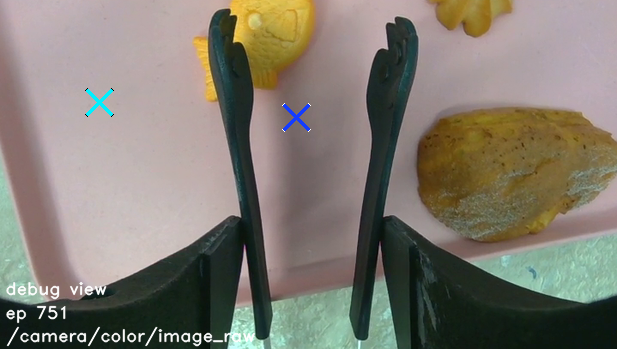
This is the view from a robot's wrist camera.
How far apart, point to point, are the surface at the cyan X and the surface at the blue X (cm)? About 9.0 cm.
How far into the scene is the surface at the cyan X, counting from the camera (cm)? About 17.2 cm.
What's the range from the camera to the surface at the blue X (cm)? About 17.4 cm.
